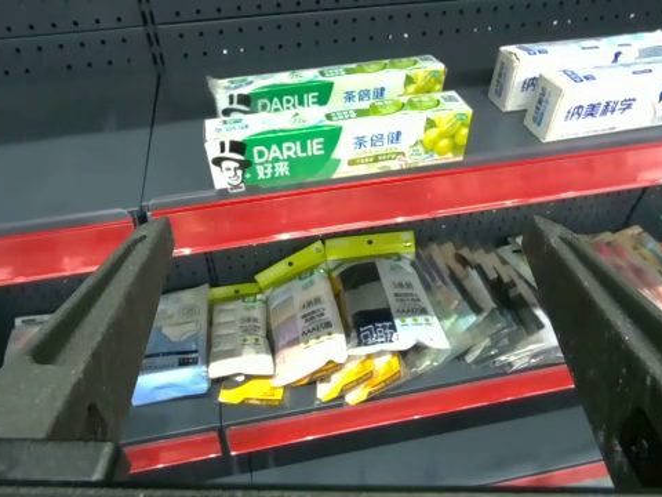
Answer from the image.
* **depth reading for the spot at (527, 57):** 18.0in.
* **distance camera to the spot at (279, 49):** 23.8in.
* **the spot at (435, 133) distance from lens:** 15.6in.
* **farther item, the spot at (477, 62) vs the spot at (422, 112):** The spot at (477, 62).
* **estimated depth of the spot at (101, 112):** 19.8in.
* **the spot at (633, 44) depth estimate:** 19.1in.
